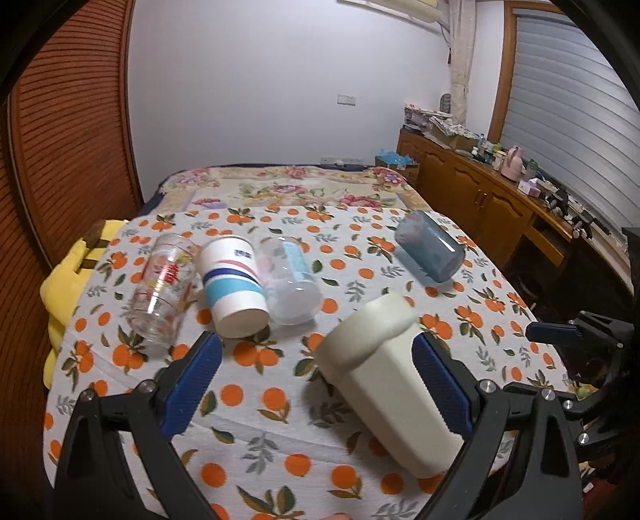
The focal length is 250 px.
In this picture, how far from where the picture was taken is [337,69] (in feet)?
5.155

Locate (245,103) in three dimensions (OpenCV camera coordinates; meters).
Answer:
(-0.593, -1.328, 1.627)

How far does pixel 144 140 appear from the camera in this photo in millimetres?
1534

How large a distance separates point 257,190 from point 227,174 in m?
0.257

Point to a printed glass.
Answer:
[164, 290]

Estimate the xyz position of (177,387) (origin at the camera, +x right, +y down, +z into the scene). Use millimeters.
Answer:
(-49, 42, 67)

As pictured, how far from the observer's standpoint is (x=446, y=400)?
2.88 inches

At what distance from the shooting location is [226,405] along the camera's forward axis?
174 millimetres

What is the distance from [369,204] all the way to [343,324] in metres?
1.021

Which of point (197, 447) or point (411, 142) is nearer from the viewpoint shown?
point (197, 447)

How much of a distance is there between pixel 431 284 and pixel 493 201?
1.336m

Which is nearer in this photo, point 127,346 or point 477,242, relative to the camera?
point 127,346

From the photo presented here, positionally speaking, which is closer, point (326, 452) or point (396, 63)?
point (326, 452)

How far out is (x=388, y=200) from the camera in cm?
116.1

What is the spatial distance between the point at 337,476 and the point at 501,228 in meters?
1.543

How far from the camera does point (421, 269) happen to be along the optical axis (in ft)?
1.137

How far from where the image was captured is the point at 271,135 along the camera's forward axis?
1.869m

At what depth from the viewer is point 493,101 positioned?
4.175 feet

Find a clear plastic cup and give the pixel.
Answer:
(290, 290)
